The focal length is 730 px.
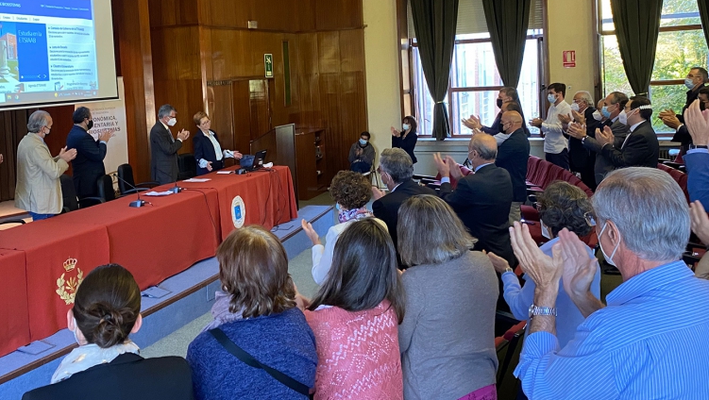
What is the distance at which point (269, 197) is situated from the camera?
739 centimetres

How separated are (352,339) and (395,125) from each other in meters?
9.10

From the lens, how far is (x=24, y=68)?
22.8 feet

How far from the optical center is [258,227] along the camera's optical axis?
2.45 m

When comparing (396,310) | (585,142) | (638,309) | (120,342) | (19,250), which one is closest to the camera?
(638,309)

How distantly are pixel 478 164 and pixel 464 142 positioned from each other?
6.13 meters

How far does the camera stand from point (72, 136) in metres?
6.72

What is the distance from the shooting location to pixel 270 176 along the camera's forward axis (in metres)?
7.41

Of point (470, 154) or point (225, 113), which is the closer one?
point (470, 154)

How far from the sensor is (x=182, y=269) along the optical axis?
585cm

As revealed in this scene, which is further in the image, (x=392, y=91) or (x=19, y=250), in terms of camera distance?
(x=392, y=91)

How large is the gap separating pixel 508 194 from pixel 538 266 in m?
2.68

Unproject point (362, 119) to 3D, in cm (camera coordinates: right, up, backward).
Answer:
(11, 126, -1141)

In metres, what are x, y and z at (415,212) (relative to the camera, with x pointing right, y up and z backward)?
(0.23, -0.05, -2.83)

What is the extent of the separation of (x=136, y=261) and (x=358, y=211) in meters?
1.99

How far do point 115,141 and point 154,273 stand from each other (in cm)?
363

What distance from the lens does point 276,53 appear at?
10.8 metres

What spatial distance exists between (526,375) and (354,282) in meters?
0.85

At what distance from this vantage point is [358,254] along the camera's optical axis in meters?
2.48

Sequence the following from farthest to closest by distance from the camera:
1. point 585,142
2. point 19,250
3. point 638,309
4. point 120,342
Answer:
point 585,142
point 19,250
point 120,342
point 638,309

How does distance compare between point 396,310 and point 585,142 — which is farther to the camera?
point 585,142

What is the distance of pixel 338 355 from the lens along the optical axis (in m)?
2.38

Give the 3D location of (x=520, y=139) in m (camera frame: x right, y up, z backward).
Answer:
(1.45, 0.53, -6.49)
